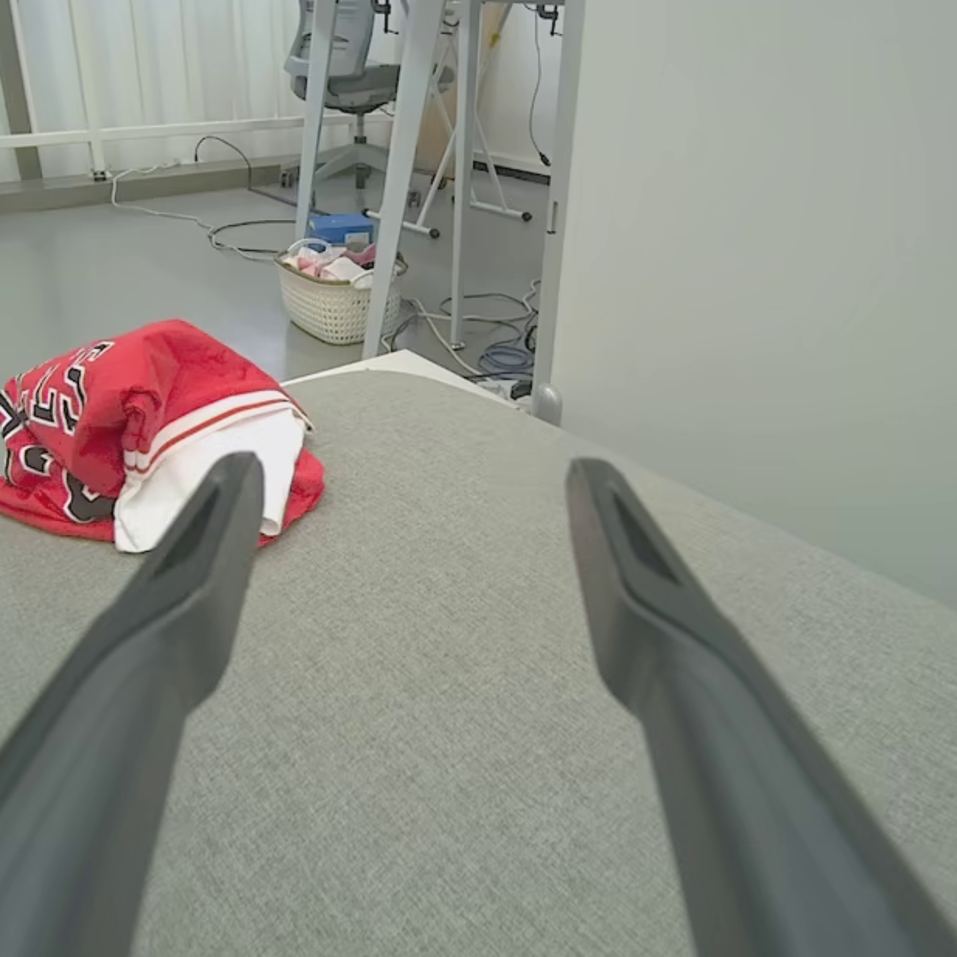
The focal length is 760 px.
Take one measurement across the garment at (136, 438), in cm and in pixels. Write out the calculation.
Physical size ~ 17.9 cm
Edge pixels: (6, 452), (305, 420)
Apparent size = sqrt((305 - 6)**2 + (452 - 420)**2) = 301 px
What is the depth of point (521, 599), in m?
0.376
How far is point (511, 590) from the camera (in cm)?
38.3
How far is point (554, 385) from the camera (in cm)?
88.3
